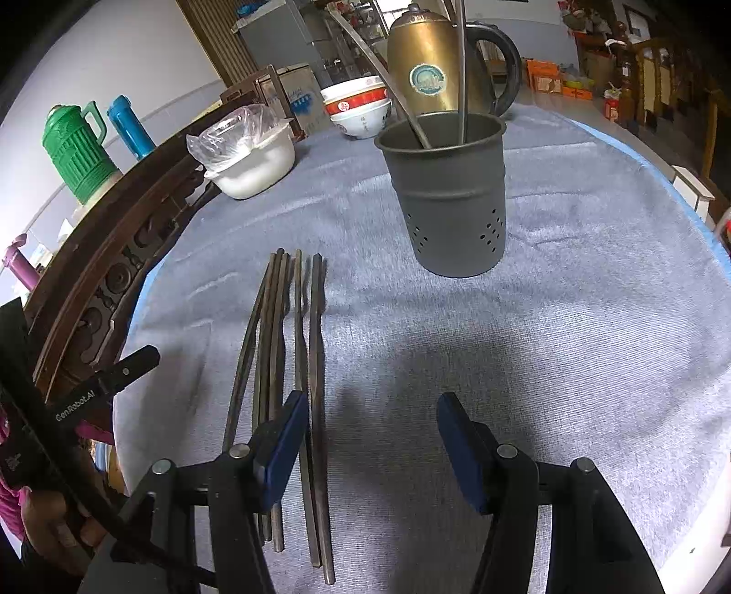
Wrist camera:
[request] Of the two, point (x=556, y=413) and point (x=232, y=401), which one is farther back?
[reply] Point (x=232, y=401)
[request] the depth at point (x=546, y=124) (centimeters)?
[reply] About 31.1 cm
[request] Need depth of point (x=501, y=362) from the camera. (in centimeters)
[reply] About 15.1 cm
[request] In three-dimensional space, how far apart are point (x=232, y=401) and point (x=546, y=124) (centimeters)?
[reply] About 57.6 cm
[request] How far from the camera would you say point (x=483, y=256) is (centimeters)?
[reply] About 17.6 cm
[request] distance camera point (x=267, y=325)
(in centimeters)
[reply] About 21.9 cm
[request] How far into the scene is point (x=160, y=159), counting from the camera (centimeters)?
[reply] About 40.9 cm
